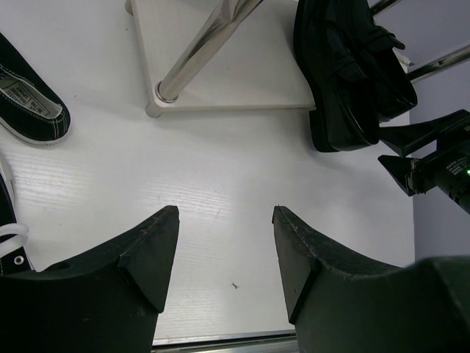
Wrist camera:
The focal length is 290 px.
Question: If a text caption were centered exactly between the silver leg @ (x=198, y=48) and the loafers @ (x=345, y=73), on which side of the caption would the loafers @ (x=345, y=73) be: left or right?
a) left
b) right
Answer: b

Question: Put a dot at the midpoint of the loafers @ (x=345, y=73) and the silver leg @ (x=198, y=48): is the loafers @ (x=345, y=73) to the dot's left or right?
a) left
b) right
Answer: b

Question: If the silver leg @ (x=198, y=48) is ranked as more distant from the camera than the loafers @ (x=345, y=73), is that ranking correct or wrong?
a) correct
b) wrong
Answer: b

Question: If a lamp at the camera lit two equally pale objects, which would get less light, the silver leg @ (x=198, y=48) or the loafers @ (x=345, y=73)?
a) the silver leg
b) the loafers
Answer: b

